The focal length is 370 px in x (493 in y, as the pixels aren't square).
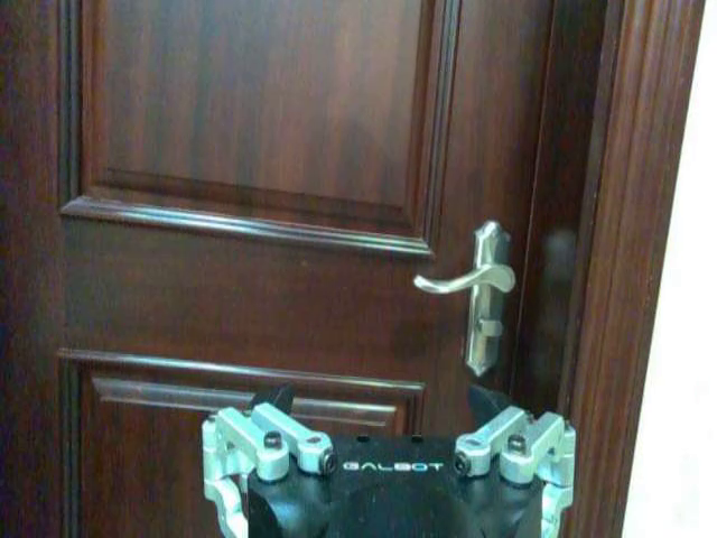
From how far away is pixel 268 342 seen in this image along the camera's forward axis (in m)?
0.446

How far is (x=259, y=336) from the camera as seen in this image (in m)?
0.445

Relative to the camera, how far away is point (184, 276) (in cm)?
43.3

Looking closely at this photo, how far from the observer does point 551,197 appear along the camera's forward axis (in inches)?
15.99

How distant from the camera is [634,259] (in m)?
0.339

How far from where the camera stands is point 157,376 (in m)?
0.444

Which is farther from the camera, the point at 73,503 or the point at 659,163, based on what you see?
the point at 73,503

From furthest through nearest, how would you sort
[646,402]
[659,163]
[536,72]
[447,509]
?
[536,72], [646,402], [659,163], [447,509]

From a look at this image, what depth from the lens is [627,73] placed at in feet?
1.088

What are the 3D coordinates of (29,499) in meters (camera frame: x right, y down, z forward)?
(-0.416, 0.210, 0.452)

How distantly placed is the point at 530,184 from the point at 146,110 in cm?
45.7

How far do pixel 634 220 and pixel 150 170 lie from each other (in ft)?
1.674

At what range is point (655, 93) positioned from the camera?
328 mm

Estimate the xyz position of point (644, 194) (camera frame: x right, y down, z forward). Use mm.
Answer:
(259, -55, 334)

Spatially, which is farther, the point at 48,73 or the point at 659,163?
the point at 48,73

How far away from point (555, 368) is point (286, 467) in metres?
0.347

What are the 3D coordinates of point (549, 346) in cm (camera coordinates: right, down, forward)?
(20.2, 6.0, 39.6)

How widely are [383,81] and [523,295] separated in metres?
0.256

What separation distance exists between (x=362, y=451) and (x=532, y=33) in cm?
44.1

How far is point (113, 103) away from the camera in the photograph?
0.413 m

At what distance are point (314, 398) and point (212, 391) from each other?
0.413 feet

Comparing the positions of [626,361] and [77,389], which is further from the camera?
[77,389]

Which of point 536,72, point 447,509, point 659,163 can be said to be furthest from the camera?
point 536,72
